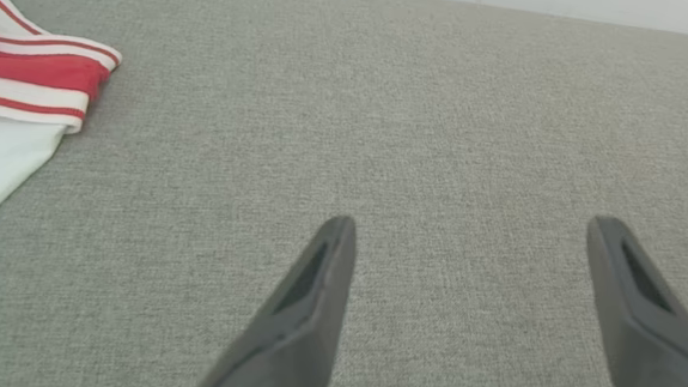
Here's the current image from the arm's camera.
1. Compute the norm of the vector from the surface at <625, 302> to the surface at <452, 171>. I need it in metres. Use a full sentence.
A string stretched from the surface at <625, 302> to the surface at <452, 171> would measure 0.198 m.
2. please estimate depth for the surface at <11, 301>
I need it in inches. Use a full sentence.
The surface at <11, 301> appears at a camera distance of 8.5 in.
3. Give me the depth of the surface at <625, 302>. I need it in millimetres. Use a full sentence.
The depth of the surface at <625, 302> is 76 mm.
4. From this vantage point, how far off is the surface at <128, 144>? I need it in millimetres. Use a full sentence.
The estimated depth of the surface at <128, 144> from the camera is 269 mm.
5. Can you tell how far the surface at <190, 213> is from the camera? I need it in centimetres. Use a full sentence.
The estimated depth of the surface at <190, 213> from the camera is 24.4 cm.
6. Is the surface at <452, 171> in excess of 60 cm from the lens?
No.
